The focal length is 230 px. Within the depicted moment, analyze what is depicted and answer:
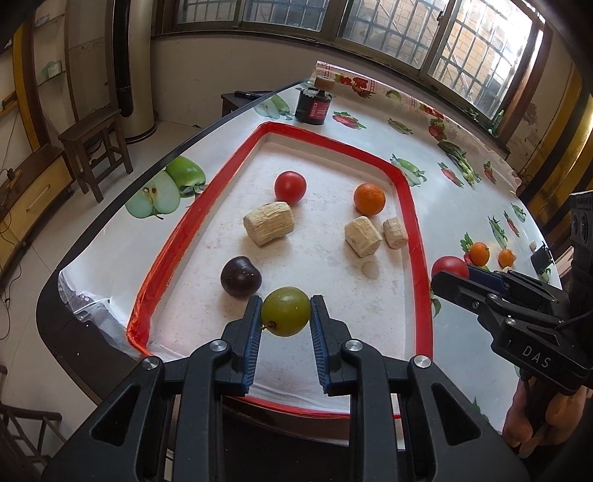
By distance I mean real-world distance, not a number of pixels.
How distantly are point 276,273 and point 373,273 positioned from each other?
0.093 m

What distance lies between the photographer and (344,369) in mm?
70

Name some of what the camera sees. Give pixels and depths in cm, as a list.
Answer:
- green plum (285, 310): 10.9 cm

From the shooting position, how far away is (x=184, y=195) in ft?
0.690

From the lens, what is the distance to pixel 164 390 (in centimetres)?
6.0

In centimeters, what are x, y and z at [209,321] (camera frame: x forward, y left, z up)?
(14.4, 5.2, -5.4)

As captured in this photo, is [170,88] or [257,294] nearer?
[257,294]

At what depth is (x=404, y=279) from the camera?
20.7cm

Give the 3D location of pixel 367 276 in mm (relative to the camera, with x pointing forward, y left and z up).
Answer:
(199, -76, -30)

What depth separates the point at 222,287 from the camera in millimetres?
162

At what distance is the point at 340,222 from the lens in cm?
23.2

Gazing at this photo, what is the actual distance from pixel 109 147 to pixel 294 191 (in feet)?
5.460

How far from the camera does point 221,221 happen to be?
0.199 m

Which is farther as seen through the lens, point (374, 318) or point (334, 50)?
point (334, 50)

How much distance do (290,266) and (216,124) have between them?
0.238 m

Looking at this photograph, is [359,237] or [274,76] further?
[274,76]

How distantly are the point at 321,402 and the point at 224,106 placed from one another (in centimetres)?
137.9

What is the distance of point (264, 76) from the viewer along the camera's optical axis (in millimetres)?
1224
